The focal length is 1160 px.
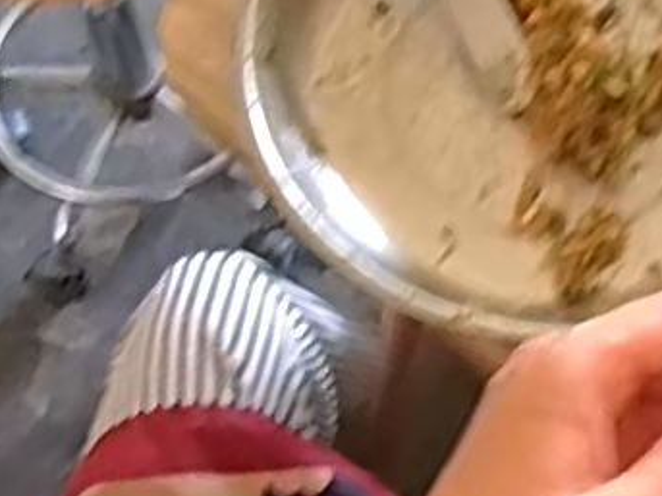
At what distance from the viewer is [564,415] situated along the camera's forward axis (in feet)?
0.957

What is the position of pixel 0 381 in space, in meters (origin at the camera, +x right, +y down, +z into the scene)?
(-0.322, 0.129, 1.188)

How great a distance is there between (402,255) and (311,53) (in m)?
0.090

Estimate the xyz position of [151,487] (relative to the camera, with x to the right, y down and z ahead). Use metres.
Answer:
(-0.086, 0.115, 0.581)

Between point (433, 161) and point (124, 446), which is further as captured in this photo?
point (124, 446)

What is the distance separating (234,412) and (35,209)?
2.147 feet

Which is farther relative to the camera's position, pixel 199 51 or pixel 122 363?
pixel 122 363

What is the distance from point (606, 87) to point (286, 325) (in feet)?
1.001

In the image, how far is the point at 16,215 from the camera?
1.238 metres

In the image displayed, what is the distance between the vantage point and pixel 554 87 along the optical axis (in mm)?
423

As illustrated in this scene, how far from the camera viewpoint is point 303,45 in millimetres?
450

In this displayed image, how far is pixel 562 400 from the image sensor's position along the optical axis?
29.2cm

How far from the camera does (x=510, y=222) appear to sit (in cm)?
43.0

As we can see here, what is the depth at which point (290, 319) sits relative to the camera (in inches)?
26.58

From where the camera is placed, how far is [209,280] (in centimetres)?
66.2

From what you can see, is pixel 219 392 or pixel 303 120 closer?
pixel 303 120

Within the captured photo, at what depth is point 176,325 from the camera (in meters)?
0.638

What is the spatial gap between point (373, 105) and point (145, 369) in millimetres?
244

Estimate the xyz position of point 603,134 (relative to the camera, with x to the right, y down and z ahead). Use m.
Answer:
(0.100, -0.042, 0.419)

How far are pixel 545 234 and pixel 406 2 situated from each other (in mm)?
113

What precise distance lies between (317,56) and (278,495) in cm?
24.7
